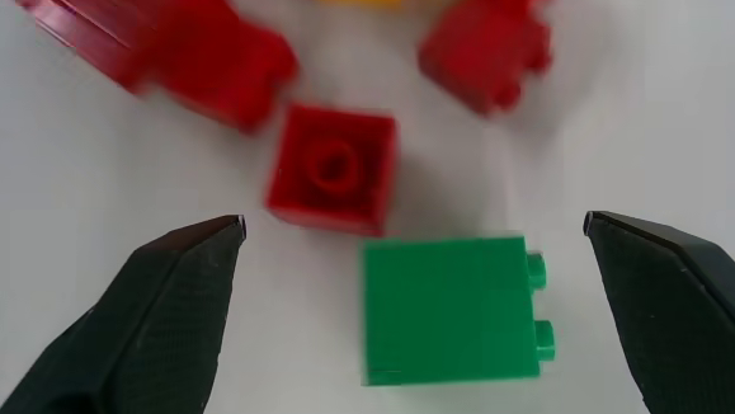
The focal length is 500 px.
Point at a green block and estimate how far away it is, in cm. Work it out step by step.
Location: (447, 304)
Endpoints: (365, 313), (532, 307)
Size in pixels = sqrt((532 - 365)**2 + (313 - 307)**2) = 167 px
Real size ~ 3.6 cm
Depth = focal length * real size / size in pixels = 500 * 3.6 / 167 = 10.8 cm
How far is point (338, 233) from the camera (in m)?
0.147
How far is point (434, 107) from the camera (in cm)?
15.6
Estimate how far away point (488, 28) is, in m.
0.144
